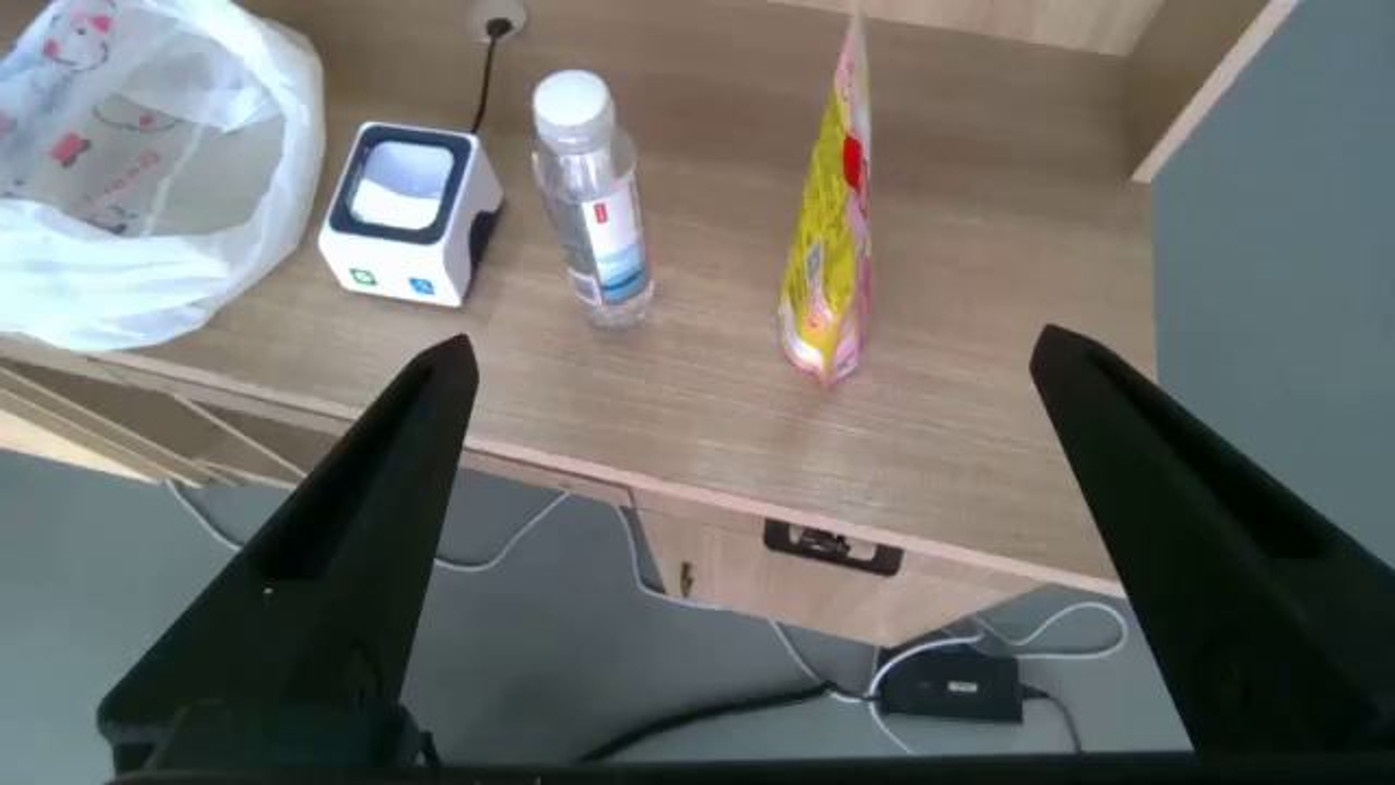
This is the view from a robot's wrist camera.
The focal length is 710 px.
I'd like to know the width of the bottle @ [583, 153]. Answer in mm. roughly 50 mm
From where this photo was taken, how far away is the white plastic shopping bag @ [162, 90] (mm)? roughly 612 mm
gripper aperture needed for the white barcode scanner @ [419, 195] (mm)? roughly 108 mm
